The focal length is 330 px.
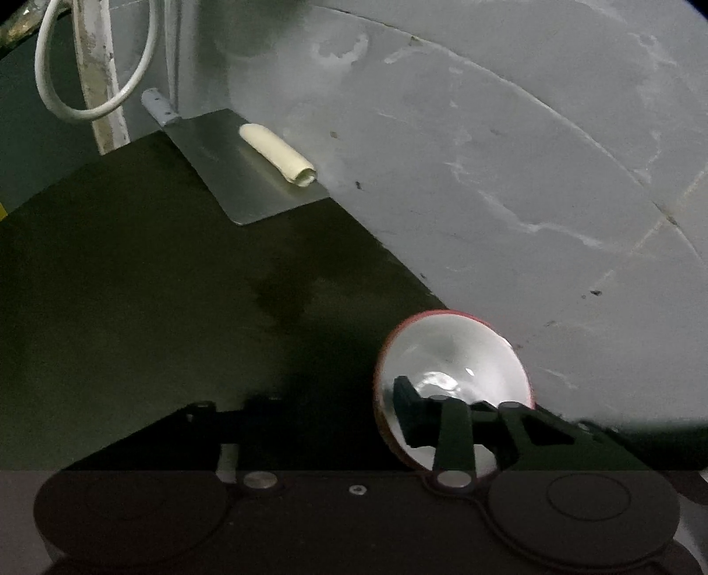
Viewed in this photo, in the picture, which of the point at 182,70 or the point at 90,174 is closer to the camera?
the point at 90,174

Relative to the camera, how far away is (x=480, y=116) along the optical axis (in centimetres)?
13.3

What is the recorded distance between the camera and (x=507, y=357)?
0.531 ft

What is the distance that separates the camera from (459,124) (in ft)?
0.474

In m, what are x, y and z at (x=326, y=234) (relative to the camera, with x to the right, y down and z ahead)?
(-0.020, -0.049, 0.229)

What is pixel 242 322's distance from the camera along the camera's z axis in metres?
0.182

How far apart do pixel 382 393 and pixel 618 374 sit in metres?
0.136

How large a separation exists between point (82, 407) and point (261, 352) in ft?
0.379

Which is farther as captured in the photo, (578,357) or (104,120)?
(104,120)

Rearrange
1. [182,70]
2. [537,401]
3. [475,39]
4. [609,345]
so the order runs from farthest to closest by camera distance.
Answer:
[182,70]
[537,401]
[609,345]
[475,39]

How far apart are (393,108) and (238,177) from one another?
5.37 inches

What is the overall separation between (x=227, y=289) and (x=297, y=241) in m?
0.059

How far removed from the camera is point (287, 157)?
0.241 meters

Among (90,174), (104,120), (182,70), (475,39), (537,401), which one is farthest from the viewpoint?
(104,120)

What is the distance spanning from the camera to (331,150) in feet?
0.746

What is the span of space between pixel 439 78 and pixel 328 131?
0.338 ft

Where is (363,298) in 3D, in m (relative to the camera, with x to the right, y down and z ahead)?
(0.005, -0.003, 0.206)

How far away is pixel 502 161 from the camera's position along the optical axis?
0.457ft

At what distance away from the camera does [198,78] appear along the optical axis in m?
0.319

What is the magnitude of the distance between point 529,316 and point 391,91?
0.505ft

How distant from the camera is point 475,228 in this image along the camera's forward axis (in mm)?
174

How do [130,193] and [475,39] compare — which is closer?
[475,39]

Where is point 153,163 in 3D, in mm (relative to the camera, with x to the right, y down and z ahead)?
(-184, -128, 239)
